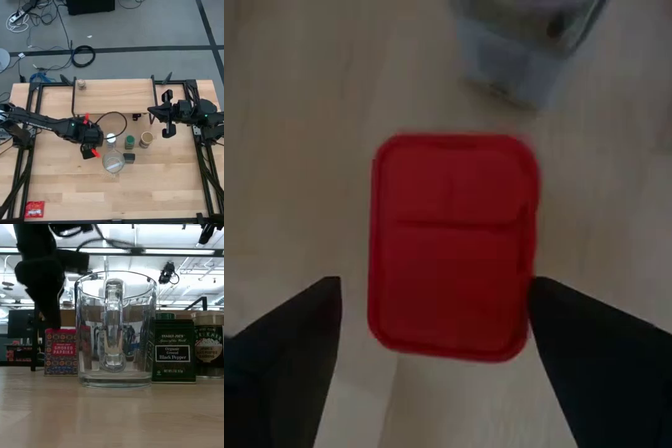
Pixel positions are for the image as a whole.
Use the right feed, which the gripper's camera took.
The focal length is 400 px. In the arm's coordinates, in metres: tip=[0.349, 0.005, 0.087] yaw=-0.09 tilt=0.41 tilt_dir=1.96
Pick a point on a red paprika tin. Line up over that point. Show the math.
Red paprika tin: pixel (453, 244)
Going straight down, the gripper lands at: (439, 295)
Offset right in the image ≈ 0.005 m
Offset up in the image ≈ 0.014 m
Image right, in the arm's axes = (cos(yaw), sin(yaw)) = (cos(-0.09), sin(-0.09)) = (0.996, -0.090)
Image up, in the arm's axes = (-sin(yaw), cos(yaw)) = (0.090, 0.996)
Move = offset right × image right + offset up × image up = 0.005 × (0.996, -0.090) + 0.014 × (0.090, 0.996) = (0.006, 0.013) m
Goal = tip + move = (0.349, 0.005) + (0.006, 0.013) = (0.355, 0.018) m
Length of the move = √(0.006² + 0.013²) = 0.014 m
Lined up already (within 0.02 m)? 0.014 < 0.02, so yes
